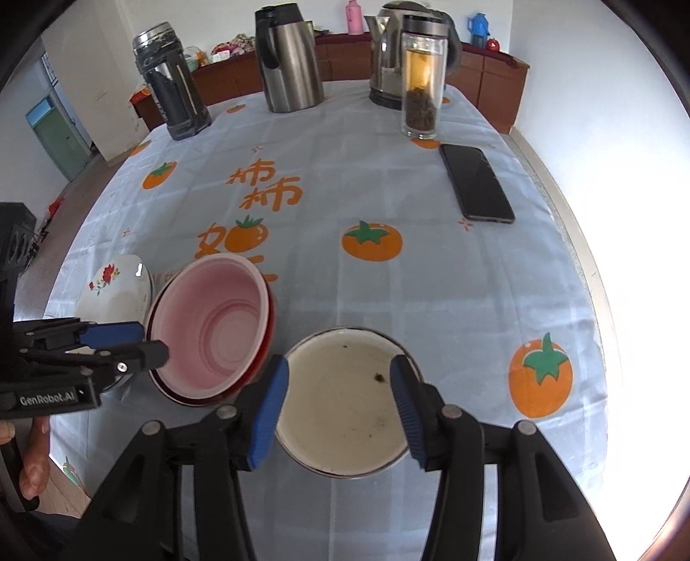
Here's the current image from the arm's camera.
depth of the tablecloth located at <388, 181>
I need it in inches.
12.5
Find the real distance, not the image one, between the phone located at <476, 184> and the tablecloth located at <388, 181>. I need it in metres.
0.123
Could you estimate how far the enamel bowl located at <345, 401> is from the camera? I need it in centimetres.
20.5
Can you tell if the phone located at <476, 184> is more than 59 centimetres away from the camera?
No
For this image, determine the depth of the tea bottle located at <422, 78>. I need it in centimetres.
27.4
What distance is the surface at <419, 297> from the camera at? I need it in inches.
9.5
